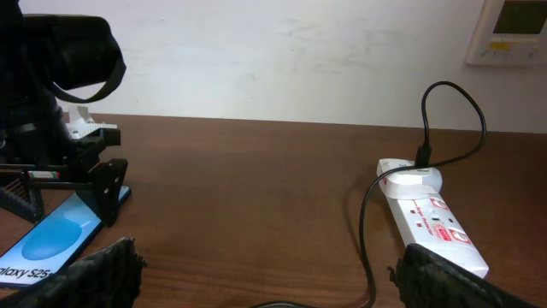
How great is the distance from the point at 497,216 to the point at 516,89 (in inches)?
13.76

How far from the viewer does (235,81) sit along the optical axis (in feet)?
1.962

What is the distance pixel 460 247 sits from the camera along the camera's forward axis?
0.281m

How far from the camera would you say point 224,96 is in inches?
24.21

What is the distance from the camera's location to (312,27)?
21.04 inches

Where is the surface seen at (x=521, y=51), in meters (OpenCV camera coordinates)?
(0.463, -0.187, 0.507)

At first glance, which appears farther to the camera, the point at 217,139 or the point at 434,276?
the point at 217,139

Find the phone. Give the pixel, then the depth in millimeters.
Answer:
(51, 244), 300 millimeters

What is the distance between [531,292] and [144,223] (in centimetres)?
41.8

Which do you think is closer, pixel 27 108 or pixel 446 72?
pixel 27 108

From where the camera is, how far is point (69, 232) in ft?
1.034

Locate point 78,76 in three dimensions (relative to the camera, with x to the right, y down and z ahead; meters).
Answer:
(-0.191, -0.076, 0.272)

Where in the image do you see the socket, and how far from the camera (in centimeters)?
(427, 217), 31.8 centimeters

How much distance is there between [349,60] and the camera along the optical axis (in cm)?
55.8

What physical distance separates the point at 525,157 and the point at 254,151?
19.56 inches

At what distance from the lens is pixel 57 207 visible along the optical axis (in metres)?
0.352

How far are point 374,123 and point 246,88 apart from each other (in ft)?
0.966

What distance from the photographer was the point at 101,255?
77 mm

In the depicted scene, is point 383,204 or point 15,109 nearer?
point 15,109
